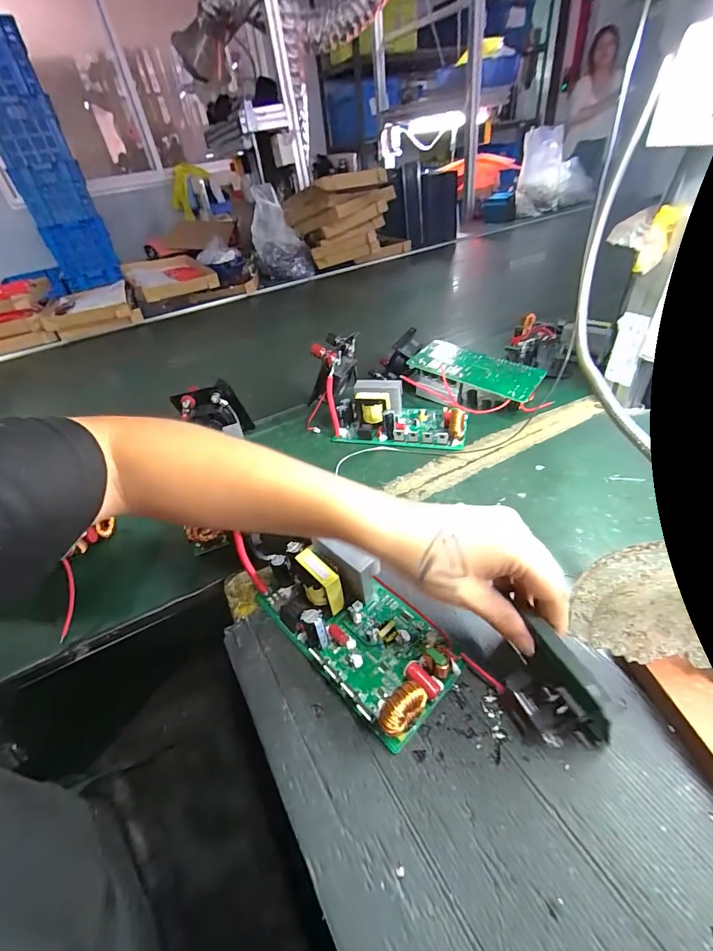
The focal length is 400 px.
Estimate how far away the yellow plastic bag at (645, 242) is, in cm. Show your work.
Edge pixels: (606, 241), (690, 206)
Real span ≈ 9.7 cm
Span in the image = √((690 - 606)² + (241 - 206)²) = 91 px
Depth = focal length · real span / span in the image = 400 · 9.7 / 91 = 42.6 cm
